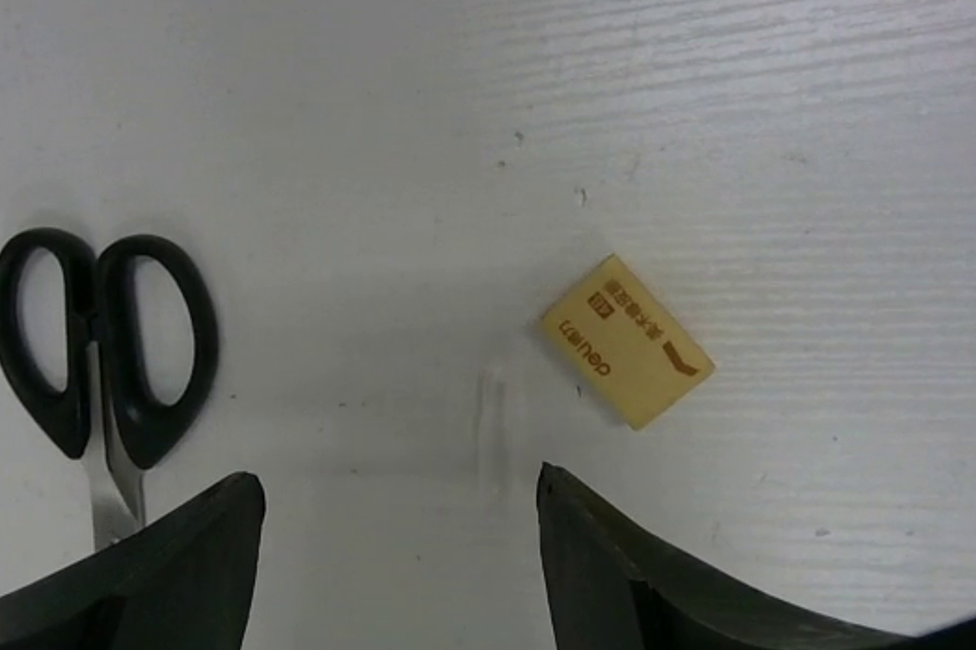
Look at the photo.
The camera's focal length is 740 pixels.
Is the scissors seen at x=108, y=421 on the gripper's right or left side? Left
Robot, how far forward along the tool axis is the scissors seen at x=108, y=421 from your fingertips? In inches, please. ~1.6in
